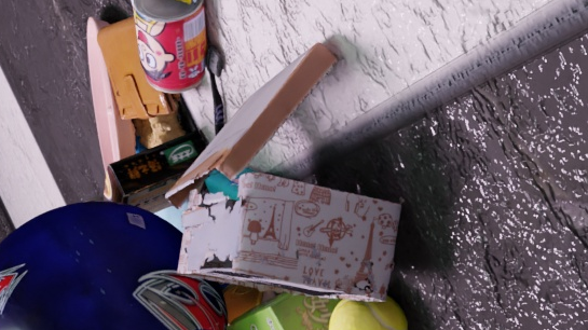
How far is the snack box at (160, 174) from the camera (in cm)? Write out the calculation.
Opposite edges: (107, 178), (206, 142)
Physical size ~ 11.7 cm
Size in pixels = sqrt((206 - 107)**2 + (178 - 142)**2) = 105 px
Focal length ~ 990 px
Distance from the camera = focal length * physical size / size in pixels = 990 * 11.7 / 105 = 110.3 cm
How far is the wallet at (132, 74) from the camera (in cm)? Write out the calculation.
Opposite edges: (117, 22), (149, 117)
Physical size ~ 10.8 cm
Size in pixels = sqrt((149 - 117)**2 + (117 - 22)**2) = 100 px
Distance from the camera = focal length * physical size / size in pixels = 990 * 10.8 / 100 = 106.9 cm
